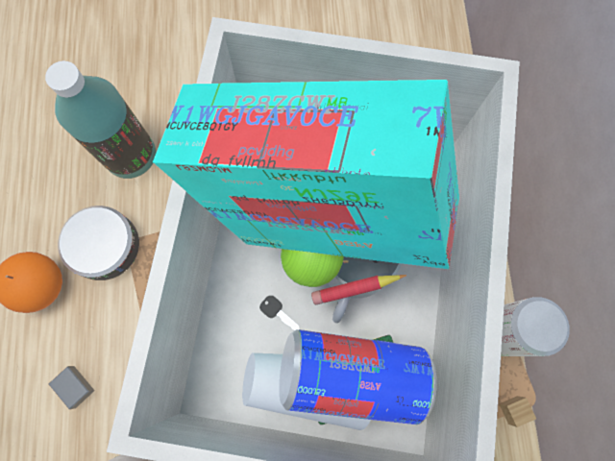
The cube at pixel (x=517, y=411) or the can at pixel (x=533, y=327), which one's closer? The can
Tell me how far it is between the cube at pixel (x=517, y=411) and the can at pixel (x=533, y=327). 14.0 cm
Hey, which is nearer the camera, point (x=232, y=108) or point (x=210, y=384)? Point (x=232, y=108)
Which one is more distant from the lens: point (x=334, y=174) or point (x=258, y=378)? Point (x=258, y=378)
Point (x=428, y=27) vs the bottle at pixel (x=100, y=121), which is nearer the lens? The bottle at pixel (x=100, y=121)
Tell me the distance between the bottle at pixel (x=100, y=121) and point (x=428, y=27). 45.0 cm
